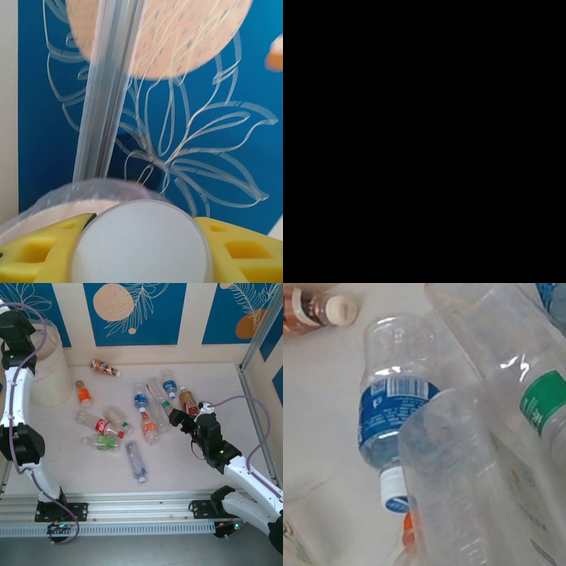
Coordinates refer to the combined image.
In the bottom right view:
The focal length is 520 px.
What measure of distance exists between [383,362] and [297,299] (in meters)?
0.227

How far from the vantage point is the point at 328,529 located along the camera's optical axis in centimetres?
42.9

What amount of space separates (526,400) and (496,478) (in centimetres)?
7.6

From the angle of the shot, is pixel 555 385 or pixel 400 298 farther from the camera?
pixel 400 298

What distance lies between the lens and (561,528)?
30.9 centimetres

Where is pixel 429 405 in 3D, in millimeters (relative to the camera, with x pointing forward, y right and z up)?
(313, 3, 11)

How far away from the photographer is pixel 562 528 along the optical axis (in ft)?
1.016

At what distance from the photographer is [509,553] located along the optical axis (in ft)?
0.758

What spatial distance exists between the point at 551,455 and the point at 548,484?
3.7cm

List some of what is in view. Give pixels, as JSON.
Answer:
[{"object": "big clear squashed bottle", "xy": [485, 536]}]

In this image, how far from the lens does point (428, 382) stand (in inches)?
15.17

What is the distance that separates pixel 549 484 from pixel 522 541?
0.103 m

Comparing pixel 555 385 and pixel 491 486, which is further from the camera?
pixel 555 385

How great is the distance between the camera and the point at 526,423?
1.192 ft

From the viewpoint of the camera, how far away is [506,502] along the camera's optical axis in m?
0.251

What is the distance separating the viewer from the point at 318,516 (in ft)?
1.459

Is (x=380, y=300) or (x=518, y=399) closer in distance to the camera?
(x=518, y=399)

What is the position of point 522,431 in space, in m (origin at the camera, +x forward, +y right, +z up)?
(0.362, 0.069, -0.004)
